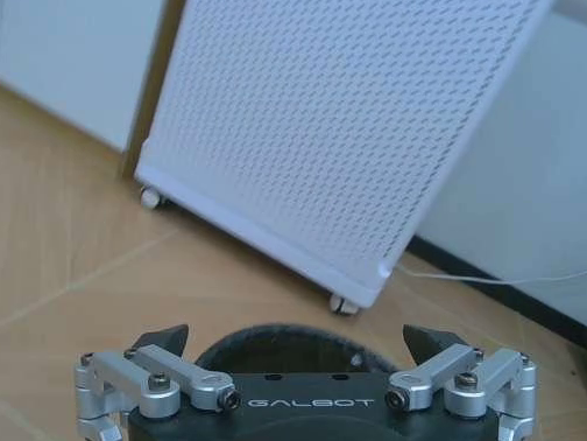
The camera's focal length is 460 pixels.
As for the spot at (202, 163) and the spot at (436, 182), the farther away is the spot at (202, 163).
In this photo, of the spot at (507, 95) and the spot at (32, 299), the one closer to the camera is the spot at (32, 299).
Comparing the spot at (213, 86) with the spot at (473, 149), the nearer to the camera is the spot at (213, 86).
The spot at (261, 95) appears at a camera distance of 819mm.
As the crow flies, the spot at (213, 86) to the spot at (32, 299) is 475mm.
